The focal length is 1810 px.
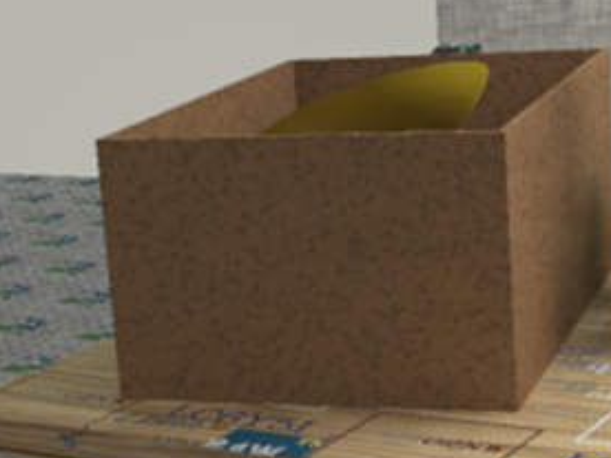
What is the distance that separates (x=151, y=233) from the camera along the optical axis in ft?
3.723

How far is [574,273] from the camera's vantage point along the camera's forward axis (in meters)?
1.260

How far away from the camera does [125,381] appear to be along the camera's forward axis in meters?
1.164

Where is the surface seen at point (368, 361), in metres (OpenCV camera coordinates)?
(0.038, 0.081, 1.108)

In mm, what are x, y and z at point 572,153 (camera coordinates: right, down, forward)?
(183, -51, 1251)

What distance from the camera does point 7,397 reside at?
119.0 cm

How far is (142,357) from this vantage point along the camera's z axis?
45.51 inches

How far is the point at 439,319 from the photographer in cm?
108.7

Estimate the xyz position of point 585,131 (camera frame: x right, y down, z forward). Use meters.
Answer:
(0.199, -0.069, 1.300)

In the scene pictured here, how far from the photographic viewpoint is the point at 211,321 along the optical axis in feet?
3.724

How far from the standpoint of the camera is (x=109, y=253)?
1.147 meters

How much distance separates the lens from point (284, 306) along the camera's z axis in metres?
1.117
